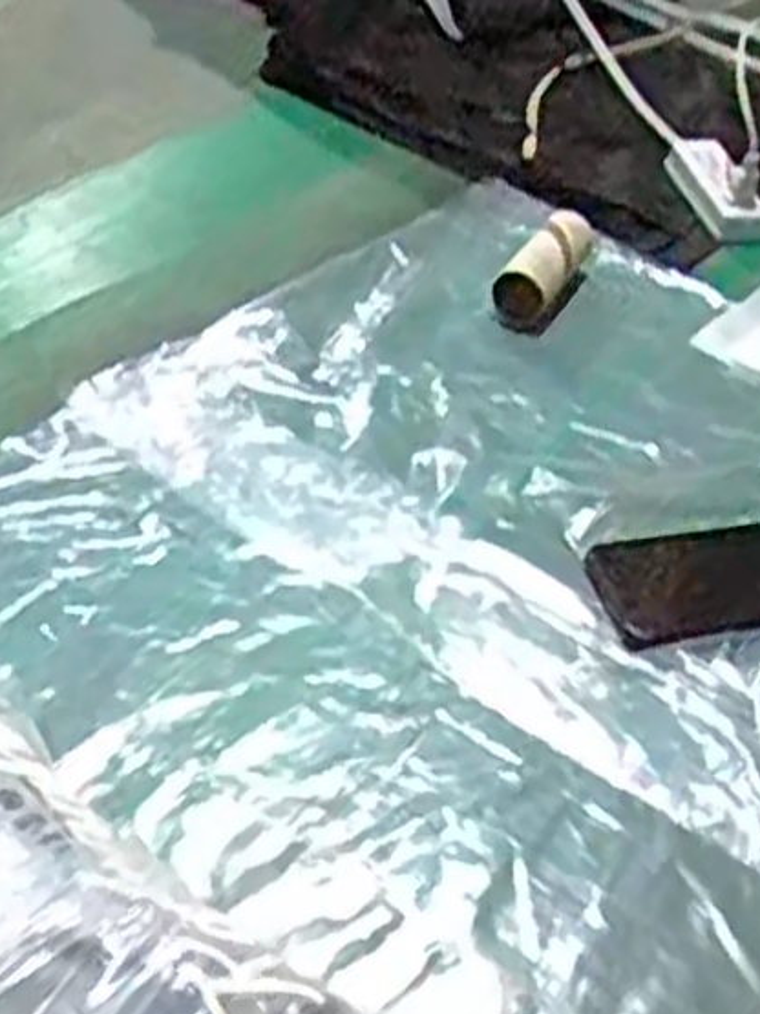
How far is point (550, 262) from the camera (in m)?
0.990
